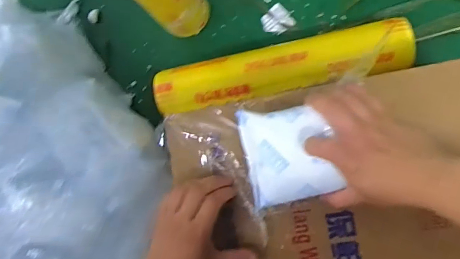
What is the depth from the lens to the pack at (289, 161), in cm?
41.6
